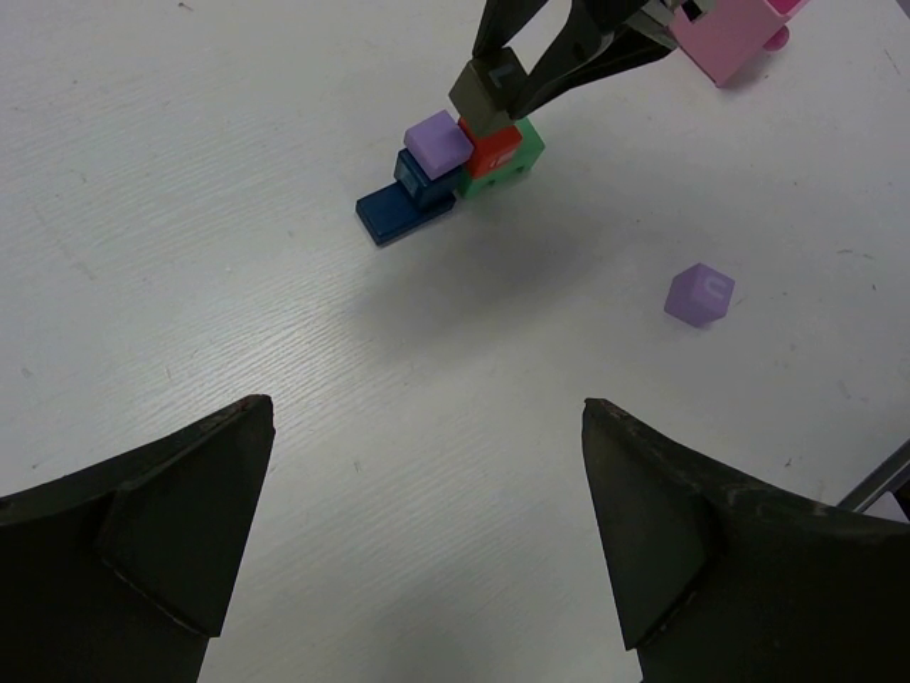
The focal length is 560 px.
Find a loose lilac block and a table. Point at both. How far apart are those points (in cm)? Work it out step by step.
Loose lilac block: at (700, 293), depth ≈ 37.3 cm
Table: at (213, 256), depth ≈ 34.2 cm
Gap across the image ≈ 31.4 cm
Depth gap = 37.3 - 34.2 = 3.1 cm
Distance = √(gap across the image² + depth gap²) = √(31.4² + 3.1²) = 31.6 cm
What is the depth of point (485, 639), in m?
0.326
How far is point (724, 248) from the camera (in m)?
0.421
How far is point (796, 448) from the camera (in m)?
0.397
